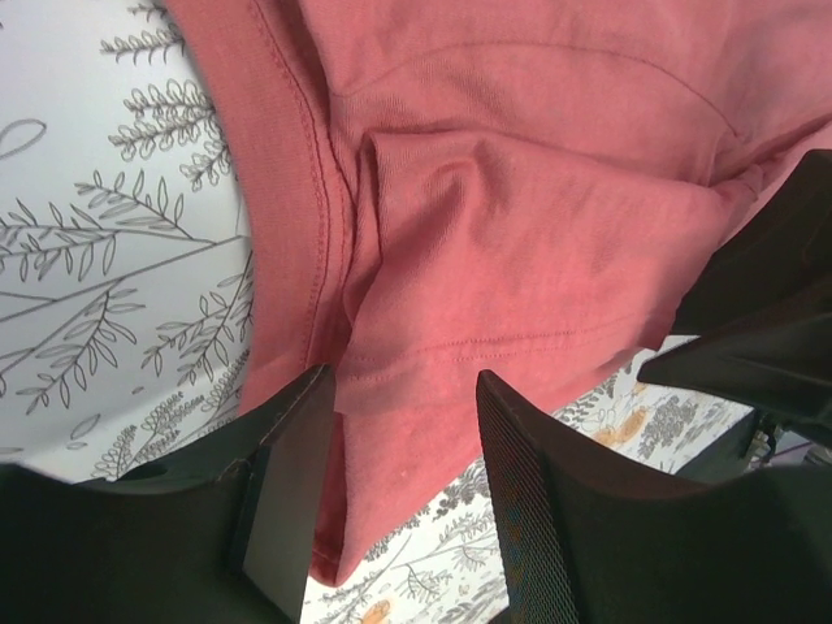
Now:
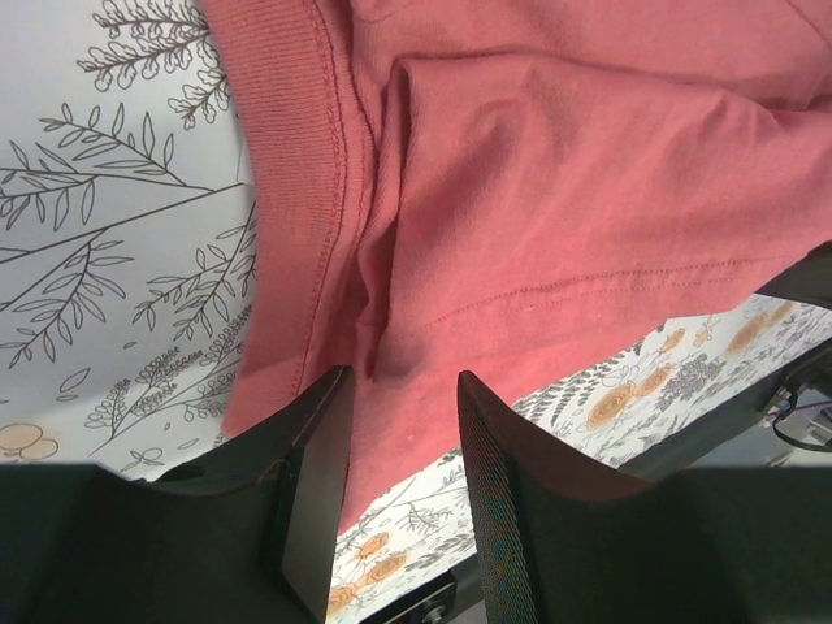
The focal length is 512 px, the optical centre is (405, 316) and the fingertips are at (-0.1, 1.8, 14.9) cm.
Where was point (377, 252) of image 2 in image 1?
[359, 293]
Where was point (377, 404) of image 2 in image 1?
[369, 439]
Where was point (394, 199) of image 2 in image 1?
[371, 245]
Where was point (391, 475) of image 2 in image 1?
[388, 513]
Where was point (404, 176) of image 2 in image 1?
[378, 226]
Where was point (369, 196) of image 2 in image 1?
[350, 243]
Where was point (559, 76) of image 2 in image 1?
[500, 151]
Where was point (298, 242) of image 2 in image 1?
[289, 286]
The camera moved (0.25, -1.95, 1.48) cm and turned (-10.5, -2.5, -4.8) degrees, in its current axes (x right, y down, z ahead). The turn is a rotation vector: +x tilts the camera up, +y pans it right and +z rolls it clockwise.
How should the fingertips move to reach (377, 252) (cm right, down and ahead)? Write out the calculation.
Match in image 1: (359, 293)
Lens distortion: small
Without the rotation = (359, 293) rotated by (10.5, 2.5, 4.8) degrees = (387, 194)
Disparity in y = 194 - 252 = -58 px
Pixels from centre = 194 - 316 = -122 px
Depth = (focal length * move down - pixels from centre * move ahead) / disparity = (512 * (-1.95) - (-122) * 1.48) / (-58) = (-998.4 - (-180.56)) / (-58) = -817.84 / (-58) = 14.1 cm
Right of the camera = (x - centre x) * depth / focal length = (377 - 405) * 14.1 / 512 = -0.8 cm
Down from the camera = (y - centre y) * depth / focal length = (252 - 316) * 14.1 / 512 = -1.8 cm
From the fingertips = (right, down, depth) - fingertips = (-0.8, -1.8, 14.1) - (-0.1, 1.8, 14.9) = (-0.7, -3.6, -0.8) cm
Between the fingers? no
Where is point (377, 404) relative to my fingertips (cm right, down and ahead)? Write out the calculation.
Match in image 1: (369, 439)
Lens distortion: small
Without the rotation = (369, 439) rotated by (10.5, 2.5, 4.8) degrees = (386, 340)
Disparity in y = 340 - 404 = -64 px
Pixels from centre = 340 - 316 = 24 px
Depth = (focal length * move down - pixels from centre * move ahead) / disparity = (512 * (-1.95) - 24 * 1.48) / (-64) = (-998.4 - 35.52) / (-64) = -1033.92 / (-64) = 16.2 cm
Right of the camera = (x - centre x) * depth / focal length = (377 - 405) * 16.2 / 512 = -0.9 cm
Down from the camera = (y - centre y) * depth / focal length = (404 - 316) * 16.2 / 512 = 2.8 cm
From the fingertips = (right, down, depth) - fingertips = (-0.9, 2.8, 16.2) - (-0.1, 1.8, 14.9) = (-0.8, 1.0, 1.3) cm
Between the fingers? maybe
